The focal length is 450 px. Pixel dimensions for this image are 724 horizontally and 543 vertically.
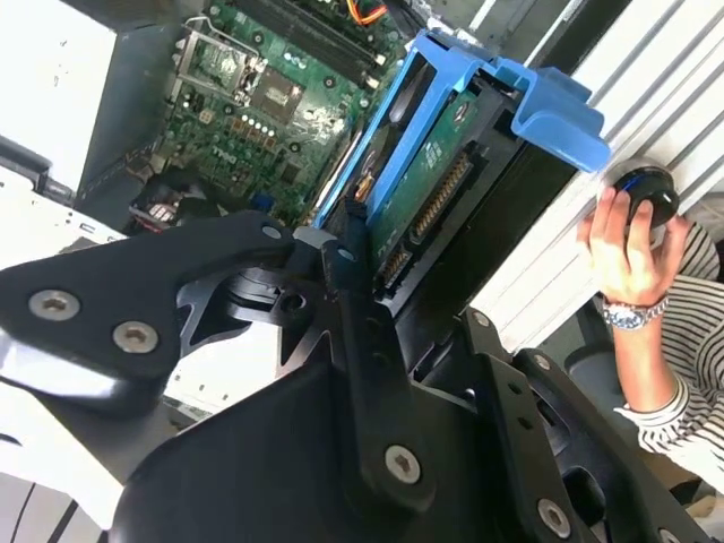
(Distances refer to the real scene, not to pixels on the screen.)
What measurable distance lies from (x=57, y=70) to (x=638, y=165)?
0.523 meters

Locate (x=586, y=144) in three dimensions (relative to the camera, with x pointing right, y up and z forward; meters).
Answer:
(0.047, 0.026, 0.093)

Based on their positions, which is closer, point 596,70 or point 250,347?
point 596,70

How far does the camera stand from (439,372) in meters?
0.117

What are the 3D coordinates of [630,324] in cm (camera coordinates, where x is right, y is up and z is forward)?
(33.2, -6.7, 54.5)

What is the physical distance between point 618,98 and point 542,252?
0.606 ft

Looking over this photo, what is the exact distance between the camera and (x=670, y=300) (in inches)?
30.18

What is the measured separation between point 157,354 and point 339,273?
52 millimetres

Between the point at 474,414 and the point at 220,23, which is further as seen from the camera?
the point at 220,23

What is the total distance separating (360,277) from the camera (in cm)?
11.1

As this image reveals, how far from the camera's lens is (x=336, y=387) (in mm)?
77

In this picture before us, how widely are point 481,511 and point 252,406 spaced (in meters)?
0.039

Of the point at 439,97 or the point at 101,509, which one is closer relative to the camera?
the point at 101,509

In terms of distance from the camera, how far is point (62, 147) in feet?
1.082

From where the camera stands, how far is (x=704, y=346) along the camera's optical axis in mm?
718

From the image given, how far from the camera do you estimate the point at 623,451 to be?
0.310ft

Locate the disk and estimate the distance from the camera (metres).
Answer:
(436, 187), 0.111 metres

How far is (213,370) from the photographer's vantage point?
2.251 ft
